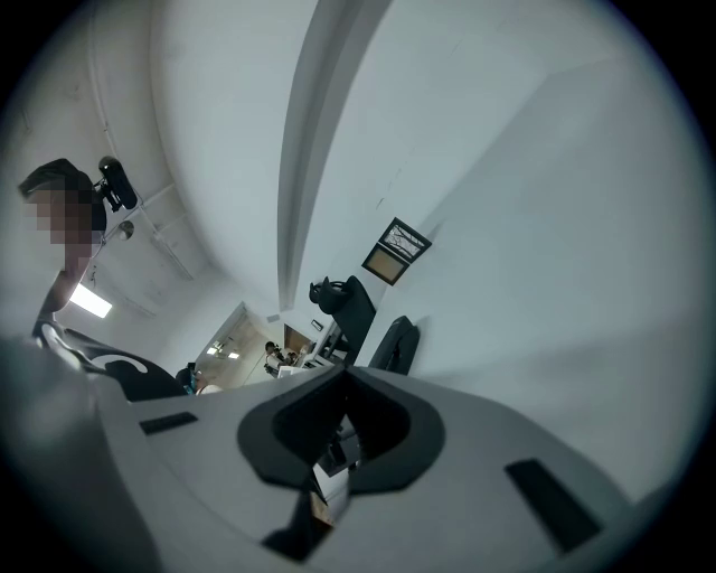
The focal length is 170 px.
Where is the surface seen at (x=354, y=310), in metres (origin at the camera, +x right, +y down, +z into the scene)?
(-0.012, 0.135, 0.880)

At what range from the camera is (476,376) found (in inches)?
6.20

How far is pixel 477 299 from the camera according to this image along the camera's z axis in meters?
0.224

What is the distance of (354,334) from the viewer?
98.1 centimetres

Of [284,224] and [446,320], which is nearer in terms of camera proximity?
[446,320]

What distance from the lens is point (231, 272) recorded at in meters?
2.164

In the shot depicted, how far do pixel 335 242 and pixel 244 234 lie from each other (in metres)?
0.802

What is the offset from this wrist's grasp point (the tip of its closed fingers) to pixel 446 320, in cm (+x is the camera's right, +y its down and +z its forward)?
(16.1, 0.8, 15.8)

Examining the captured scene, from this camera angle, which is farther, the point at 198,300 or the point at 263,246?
the point at 198,300

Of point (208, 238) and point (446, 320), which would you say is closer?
point (446, 320)

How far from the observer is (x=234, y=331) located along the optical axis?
3936 mm

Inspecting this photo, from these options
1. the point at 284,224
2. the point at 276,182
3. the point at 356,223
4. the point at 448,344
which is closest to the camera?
the point at 448,344

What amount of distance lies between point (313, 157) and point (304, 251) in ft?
2.340

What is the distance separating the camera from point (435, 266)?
40.9 centimetres

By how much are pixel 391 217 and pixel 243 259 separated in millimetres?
1578

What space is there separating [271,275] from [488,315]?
67.28 inches

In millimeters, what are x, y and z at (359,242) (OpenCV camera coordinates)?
(20, -256, 999)

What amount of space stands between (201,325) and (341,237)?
262.0 cm

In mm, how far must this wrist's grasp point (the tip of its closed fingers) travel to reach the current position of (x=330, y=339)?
1667

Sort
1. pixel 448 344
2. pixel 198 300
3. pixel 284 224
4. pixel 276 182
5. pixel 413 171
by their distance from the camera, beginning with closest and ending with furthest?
pixel 448 344, pixel 413 171, pixel 276 182, pixel 284 224, pixel 198 300

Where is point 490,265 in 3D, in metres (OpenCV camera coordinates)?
(0.215, -0.031, 0.229)

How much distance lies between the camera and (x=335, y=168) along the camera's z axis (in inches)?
28.10

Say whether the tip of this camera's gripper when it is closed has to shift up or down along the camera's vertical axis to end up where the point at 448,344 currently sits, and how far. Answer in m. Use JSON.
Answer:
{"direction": "down", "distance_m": 0.037}

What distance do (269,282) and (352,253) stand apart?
113.9cm

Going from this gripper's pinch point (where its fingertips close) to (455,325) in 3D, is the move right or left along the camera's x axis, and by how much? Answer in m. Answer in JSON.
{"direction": "right", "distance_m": 0.163}

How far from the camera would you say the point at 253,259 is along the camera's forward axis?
147.5 centimetres

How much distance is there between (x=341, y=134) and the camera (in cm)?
58.1
